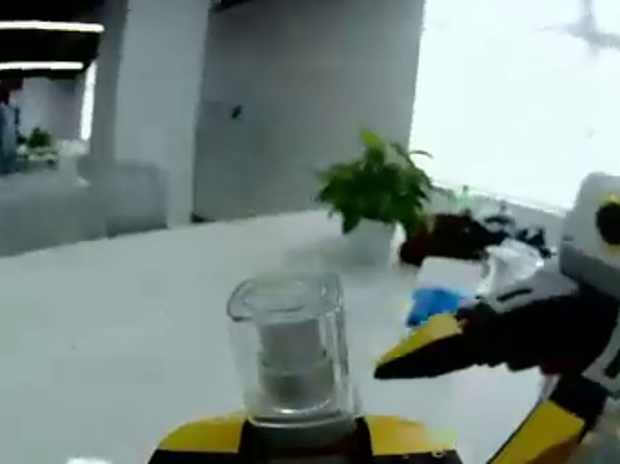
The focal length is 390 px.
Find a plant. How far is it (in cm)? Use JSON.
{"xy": [381, 185], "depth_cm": 103.0}
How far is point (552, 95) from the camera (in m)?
1.704
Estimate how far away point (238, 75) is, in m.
3.117
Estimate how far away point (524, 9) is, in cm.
166.3
